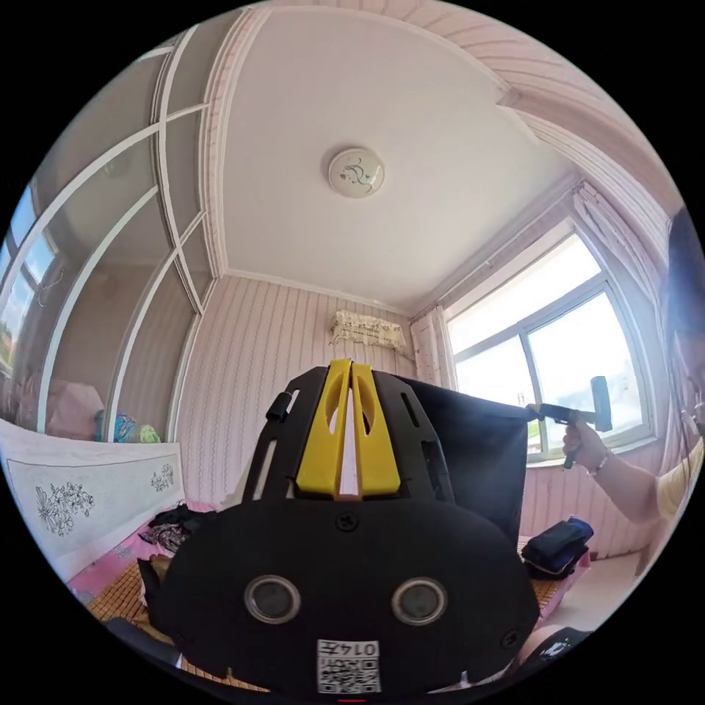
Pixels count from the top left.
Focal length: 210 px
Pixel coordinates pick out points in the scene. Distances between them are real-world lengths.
Pixel column 352, row 240 is how far from pixel column 382, row 335? Answer: ~1.44 m
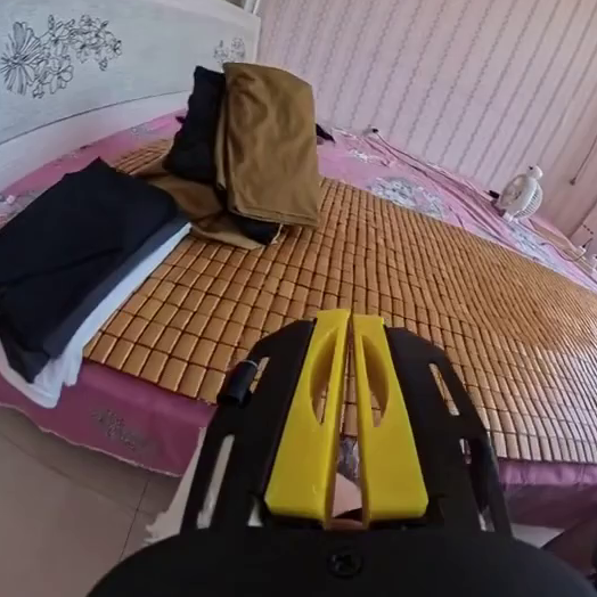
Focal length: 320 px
Pixel column 168, row 238 is how far from pixel column 294, row 581? Answer: ~0.56 m
